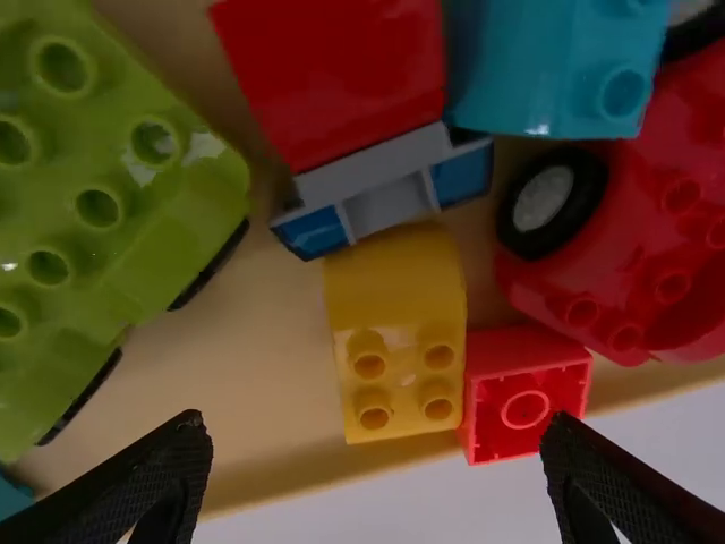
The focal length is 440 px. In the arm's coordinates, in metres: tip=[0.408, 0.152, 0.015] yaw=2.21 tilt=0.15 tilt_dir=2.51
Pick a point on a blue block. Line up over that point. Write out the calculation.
Blue block: at (566, 69)
Where the gripper would land: (365, 393)
Error right in the picture: about 0.033 m
Error up in the picture: about 0.071 m
Picture right, in the arm's axes = (cos(yaw), sin(yaw)) = (cos(2.21), sin(2.21)) = (-0.597, 0.803)
Picture up, in the arm's axes = (-sin(yaw), cos(yaw)) = (-0.803, -0.597)
Move = error right * picture right + error up * picture up = 0.033 * (-0.597, 0.803) + 0.071 * (-0.803, -0.597) = (-0.077, -0.016) m
Target = tip + move = (0.408, 0.152) + (-0.077, -0.016) = (0.331, 0.136) m
Length of the move = sqrt((-0.077)^2 + (-0.016)^2) = 0.079 m
Lined up before moving (within 0.02 m)? 0.079 >= 0.02, so no
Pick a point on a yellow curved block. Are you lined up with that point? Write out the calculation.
Yellow curved block: at (398, 333)
Where the gripper would land: (365, 393)
Error right in the picture: about 0.008 m
Error up in the picture: about 0.015 m
Picture right, in the arm's axes = (cos(yaw), sin(yaw)) = (cos(2.21), sin(2.21)) = (-0.597, 0.803)
Picture up, in the arm's axes = (-sin(yaw), cos(yaw)) = (-0.803, -0.597)
Move = error right * picture right + error up * picture up = 0.008 * (-0.597, 0.803) + 0.015 * (-0.803, -0.597) = (-0.017, -0.003) m
Target = tip + move = (0.408, 0.152) + (-0.017, -0.003) = (0.391, 0.149) m
Length of the move = sqrt((-0.017)^2 + (-0.003)^2) = 0.017 m
Lined up (within 0.02 m)? 0.017 < 0.02, so yes
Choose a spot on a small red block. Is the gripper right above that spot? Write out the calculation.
Small red block: at (526, 394)
Where the gripper would land: (365, 393)
Error right in the picture: about 0.043 m
Error up in the picture: about -0.006 m
Picture right, in the arm's axes = (cos(yaw), sin(yaw)) = (cos(2.21), sin(2.21)) = (-0.597, 0.803)
Picture up, in the arm's axes = (-sin(yaw), cos(yaw)) = (-0.803, -0.597)
Move = error right * picture right + error up * picture up = 0.043 * (-0.597, 0.803) + (-0.006) * (-0.803, -0.597) = (-0.021, 0.038) m
Target = tip + move = (0.408, 0.152) + (-0.021, 0.038) = (0.387, 0.190) m
Length of the move = sqrt((-0.021)^2 + 0.038^2) = 0.043 m
Lined up (within 0.02 m)? 0.043 >= 0.02, so no
